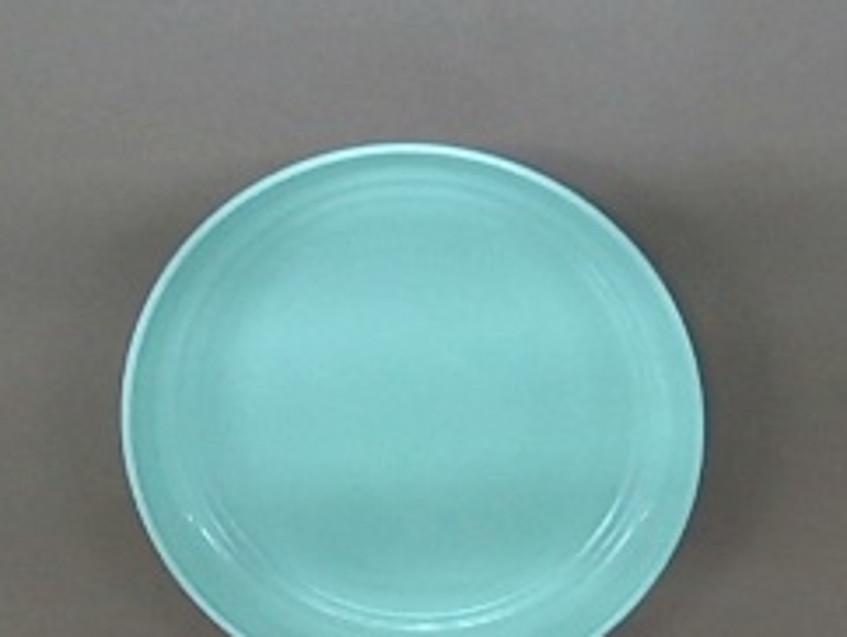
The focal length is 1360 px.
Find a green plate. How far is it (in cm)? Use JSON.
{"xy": [414, 432], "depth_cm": 48.1}
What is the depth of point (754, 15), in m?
0.440
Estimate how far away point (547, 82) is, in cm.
44.8
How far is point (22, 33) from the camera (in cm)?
44.5
